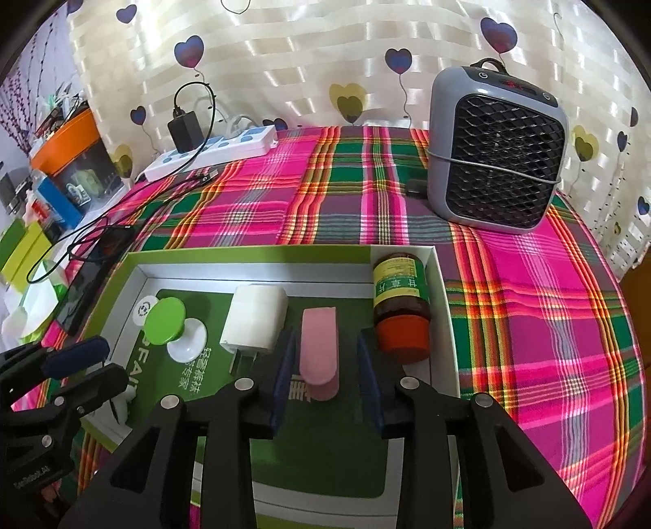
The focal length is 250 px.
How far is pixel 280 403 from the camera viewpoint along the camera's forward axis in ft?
0.249

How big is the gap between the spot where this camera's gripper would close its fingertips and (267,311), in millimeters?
36

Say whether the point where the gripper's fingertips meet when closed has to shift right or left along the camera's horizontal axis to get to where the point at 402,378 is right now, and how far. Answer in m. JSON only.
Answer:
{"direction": "right", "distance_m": 0.026}

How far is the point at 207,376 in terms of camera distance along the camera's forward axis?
0.132 m

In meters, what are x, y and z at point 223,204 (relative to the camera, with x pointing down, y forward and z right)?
(-0.073, 0.248, -0.108)

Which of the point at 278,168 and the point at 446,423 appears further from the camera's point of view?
the point at 278,168

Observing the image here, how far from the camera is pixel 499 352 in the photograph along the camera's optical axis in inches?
4.69

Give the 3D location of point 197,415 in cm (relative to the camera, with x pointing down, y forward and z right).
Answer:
(4.5, 6.1, -3.9)

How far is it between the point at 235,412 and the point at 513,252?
0.720ft

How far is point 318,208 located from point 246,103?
1.000 feet

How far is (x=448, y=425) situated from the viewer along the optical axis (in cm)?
6.1

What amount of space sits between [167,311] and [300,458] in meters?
0.112

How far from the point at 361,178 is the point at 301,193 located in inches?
2.66

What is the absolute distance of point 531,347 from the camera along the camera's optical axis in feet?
0.377

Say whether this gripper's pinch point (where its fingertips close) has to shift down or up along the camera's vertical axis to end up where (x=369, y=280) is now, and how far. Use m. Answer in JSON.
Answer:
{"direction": "up", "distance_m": 0.031}

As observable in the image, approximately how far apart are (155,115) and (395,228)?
54.0 cm

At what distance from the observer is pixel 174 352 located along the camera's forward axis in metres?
0.140

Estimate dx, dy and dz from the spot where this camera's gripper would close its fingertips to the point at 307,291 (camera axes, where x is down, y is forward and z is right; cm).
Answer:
(-2.4, 3.5, -1.2)

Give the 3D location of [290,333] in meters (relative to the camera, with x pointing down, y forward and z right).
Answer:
(0.027, 0.109, -0.015)

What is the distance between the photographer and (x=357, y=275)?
6.17 inches

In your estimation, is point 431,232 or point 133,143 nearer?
point 431,232

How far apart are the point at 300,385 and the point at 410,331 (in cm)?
6.5

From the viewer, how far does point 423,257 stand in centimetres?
13.6

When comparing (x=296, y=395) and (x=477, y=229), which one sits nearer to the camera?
(x=296, y=395)

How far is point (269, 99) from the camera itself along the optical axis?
1.135 feet

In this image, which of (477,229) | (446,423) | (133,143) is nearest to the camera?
(446,423)

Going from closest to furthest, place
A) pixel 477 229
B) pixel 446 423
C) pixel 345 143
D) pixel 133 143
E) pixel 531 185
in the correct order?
pixel 446 423 < pixel 531 185 < pixel 477 229 < pixel 345 143 < pixel 133 143
